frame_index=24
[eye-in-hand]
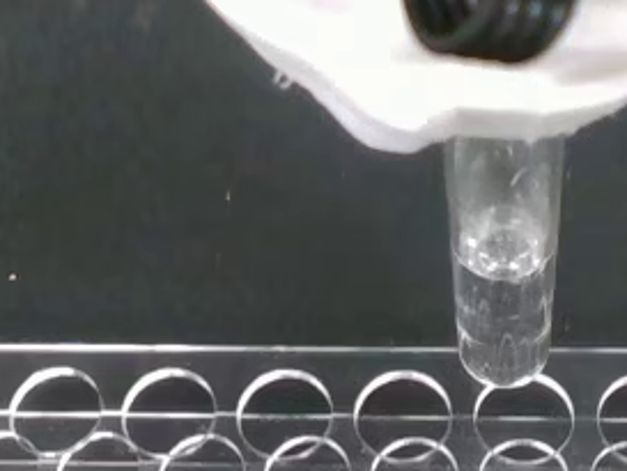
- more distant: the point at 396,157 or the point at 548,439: point at 396,157
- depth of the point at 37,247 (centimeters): 39.0
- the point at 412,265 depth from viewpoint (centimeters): 37.3
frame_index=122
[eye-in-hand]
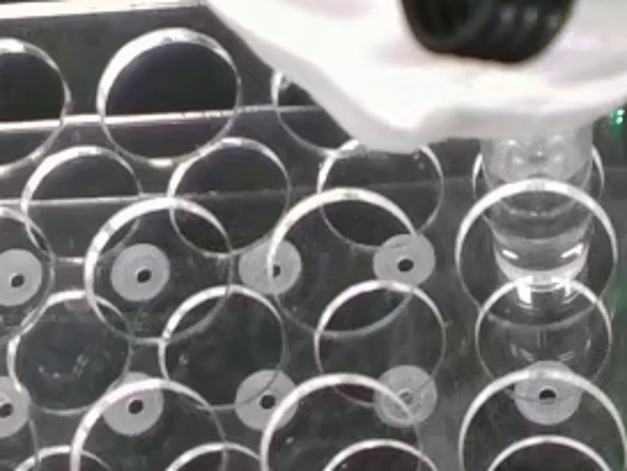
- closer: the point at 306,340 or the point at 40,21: point at 40,21
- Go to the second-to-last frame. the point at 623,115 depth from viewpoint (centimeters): 38.9
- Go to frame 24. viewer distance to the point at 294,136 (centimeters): 39.9
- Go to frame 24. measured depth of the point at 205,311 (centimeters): 37.3
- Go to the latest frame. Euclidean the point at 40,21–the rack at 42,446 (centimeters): 8.1
